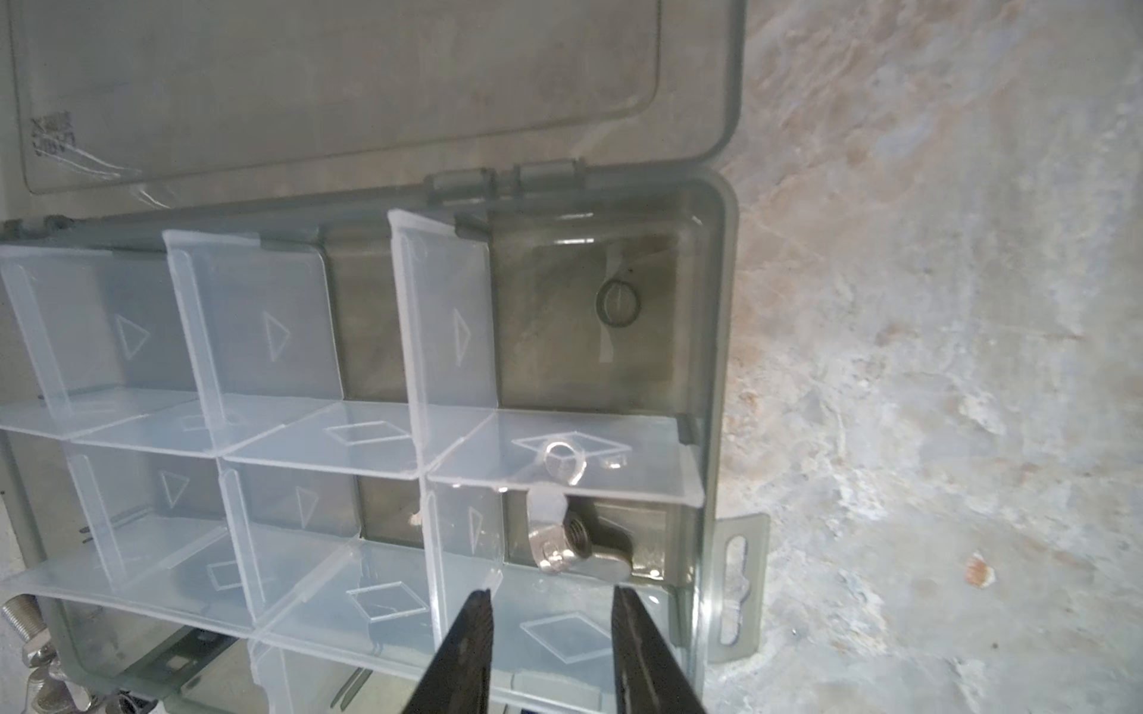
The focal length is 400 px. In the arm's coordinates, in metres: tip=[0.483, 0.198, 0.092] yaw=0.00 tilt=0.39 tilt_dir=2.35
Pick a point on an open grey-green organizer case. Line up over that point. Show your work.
Open grey-green organizer case: pixel (718, 370)
Where the gripper would land: (594, 490)
Offset right in the image ≈ 0.036 m
Offset up in the image ≈ 0.052 m
Image right, in the arm's axes = (cos(yaw), sin(yaw)) = (cos(0.00), sin(0.00)) = (1.000, 0.000)
Image up, in the arm's axes = (-sin(yaw), cos(yaw)) = (0.000, 1.000)
Move = offset right * image right + offset up * image up = 0.036 * (1.000, 0.000) + 0.052 * (0.000, 1.000) = (0.036, 0.052) m
Target = tip + move = (0.483, 0.198) + (0.036, 0.052) = (0.519, 0.250) m
Distance to move = sqrt(0.036^2 + 0.052^2) = 0.063 m
Lined up already (within 0.02 m)? 0.063 >= 0.02, so no
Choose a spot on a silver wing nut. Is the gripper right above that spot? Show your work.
Silver wing nut: pixel (572, 542)
Where the gripper would land: (594, 490)
Offset right in the image ≈ -0.006 m
Offset up in the image ≈ -0.014 m
Image right, in the arm's axes = (cos(yaw), sin(yaw)) = (cos(0.00), sin(0.00)) = (1.000, 0.000)
Image up, in the arm's axes = (-sin(yaw), cos(yaw)) = (0.000, 1.000)
Move = offset right * image right + offset up * image up = -0.006 * (1.000, 0.000) + (-0.014) * (0.000, 1.000) = (-0.006, -0.014) m
Target = tip + move = (0.483, 0.198) + (-0.006, -0.014) = (0.477, 0.184) m
Distance to move = sqrt((-0.006)^2 + (-0.014)^2) = 0.015 m
Lined up (within 0.02 m)? 0.015 < 0.02, so yes
